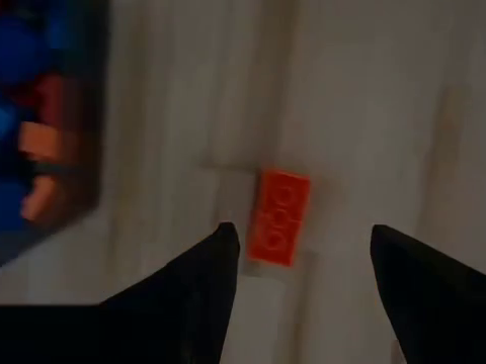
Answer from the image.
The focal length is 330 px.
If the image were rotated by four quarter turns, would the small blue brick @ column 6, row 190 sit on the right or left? left
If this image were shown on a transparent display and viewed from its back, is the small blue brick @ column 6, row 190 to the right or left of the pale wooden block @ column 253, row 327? right
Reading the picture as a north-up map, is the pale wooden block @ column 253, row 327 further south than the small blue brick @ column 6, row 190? yes
